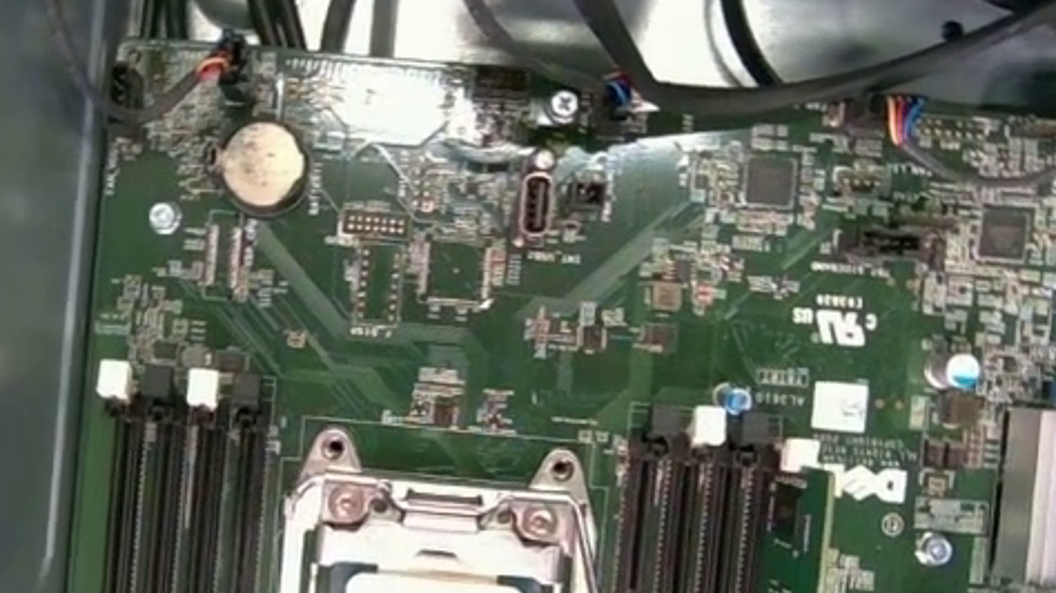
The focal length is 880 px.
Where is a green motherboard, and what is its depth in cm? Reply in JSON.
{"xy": [480, 295], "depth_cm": 21.5}
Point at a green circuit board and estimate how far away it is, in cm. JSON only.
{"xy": [778, 257], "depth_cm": 21.4}
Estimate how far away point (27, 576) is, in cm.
19.9
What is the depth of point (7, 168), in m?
0.173
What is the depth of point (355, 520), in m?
0.209
